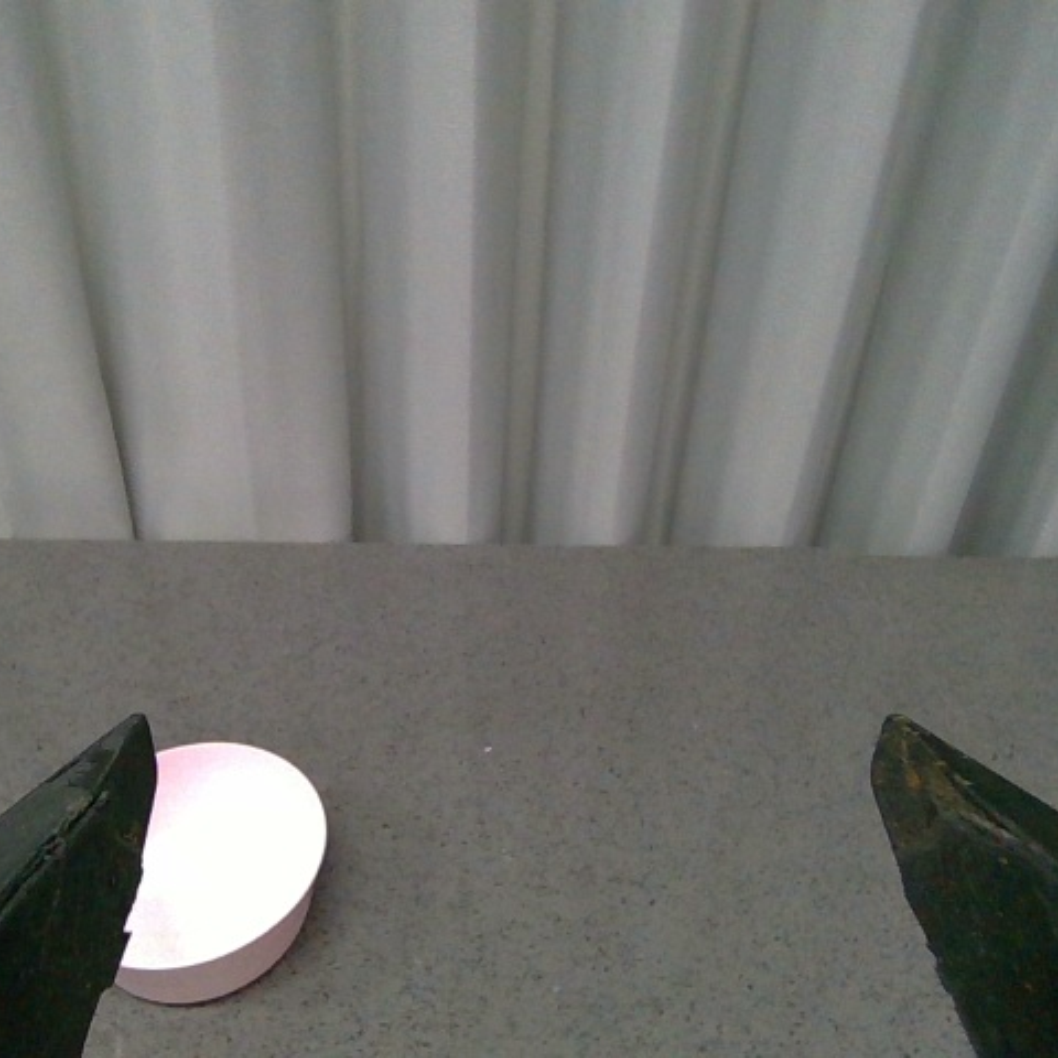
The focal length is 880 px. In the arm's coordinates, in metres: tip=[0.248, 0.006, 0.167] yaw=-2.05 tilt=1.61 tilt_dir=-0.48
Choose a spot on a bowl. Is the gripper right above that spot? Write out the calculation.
Bowl: pixel (239, 847)
Spot straight below the gripper: below the image
Error right in the image ≈ -0.107 m
Error up in the image ≈ 0.239 m
Image right, in the arm's axes = (cos(yaw), sin(yaw)) = (cos(-2.05), sin(-2.05)) = (-0.461, -0.887)
Image up, in the arm's axes = (-sin(yaw), cos(yaw)) = (0.887, -0.461)
Move = error right × image right + error up × image up = -0.107 × (-0.461, -0.887) + 0.239 × (0.887, -0.461) = (0.261, -0.015) m
Target = tip + move = (0.248, 0.006) + (0.261, -0.015) = (0.509, -0.009) m
Length of the move = √(0.261² + (-0.015)²) = 0.261 m
Lined up (within 0.02 m)? 0.261 ≥ 0.02, so no
